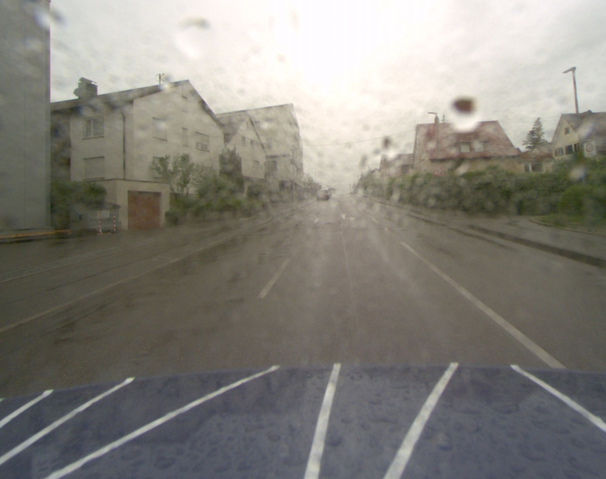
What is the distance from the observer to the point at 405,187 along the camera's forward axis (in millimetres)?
30511

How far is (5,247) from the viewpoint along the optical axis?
14.1 meters

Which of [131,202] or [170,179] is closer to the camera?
[131,202]

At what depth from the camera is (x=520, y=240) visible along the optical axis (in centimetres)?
891

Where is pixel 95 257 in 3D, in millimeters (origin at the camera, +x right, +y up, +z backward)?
(-5731, -416, -10506)

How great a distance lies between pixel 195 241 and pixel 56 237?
6520mm

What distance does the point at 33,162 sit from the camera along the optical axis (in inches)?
628

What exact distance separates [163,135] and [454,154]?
100.0 ft

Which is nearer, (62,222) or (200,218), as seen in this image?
(62,222)

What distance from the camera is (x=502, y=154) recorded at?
36841 millimetres

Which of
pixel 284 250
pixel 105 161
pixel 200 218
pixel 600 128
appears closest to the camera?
pixel 284 250

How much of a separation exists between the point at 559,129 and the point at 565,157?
151 inches

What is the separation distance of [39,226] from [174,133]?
12022mm

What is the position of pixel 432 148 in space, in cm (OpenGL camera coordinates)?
(1557, 1077, -3872)

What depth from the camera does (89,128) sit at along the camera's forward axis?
24.4 metres

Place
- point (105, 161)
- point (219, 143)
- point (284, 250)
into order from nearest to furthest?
point (284, 250), point (105, 161), point (219, 143)

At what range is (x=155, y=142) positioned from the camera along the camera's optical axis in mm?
24188

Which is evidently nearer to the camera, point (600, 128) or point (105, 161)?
point (105, 161)

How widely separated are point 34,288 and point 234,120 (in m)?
40.0

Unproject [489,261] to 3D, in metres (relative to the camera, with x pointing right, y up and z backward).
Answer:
(4.06, -0.48, -7.25)

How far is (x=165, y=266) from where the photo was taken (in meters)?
9.40

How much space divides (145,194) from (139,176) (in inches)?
127

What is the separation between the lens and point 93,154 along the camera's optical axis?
2392 centimetres
